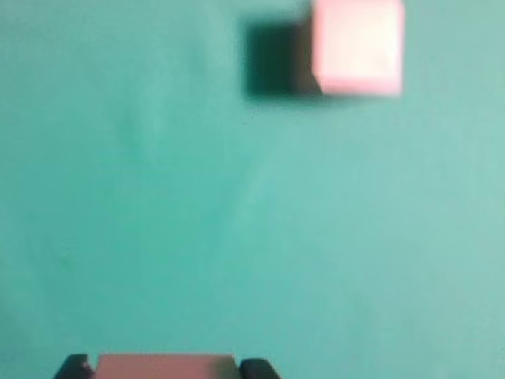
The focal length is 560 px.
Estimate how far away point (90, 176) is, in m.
0.234
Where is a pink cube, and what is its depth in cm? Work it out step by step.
Pixel: (357, 21)
Edges: (312, 39), (403, 41)
Apparent span = sqrt((403 - 312)**2 + (41 - 39)**2) = 91 px
Physical span ~ 3.4 cm
Depth = focal length * physical span / apparent span = 560 * 3.4 / 91 = 20.9 cm
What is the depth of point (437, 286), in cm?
25.7
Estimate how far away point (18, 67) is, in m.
0.224
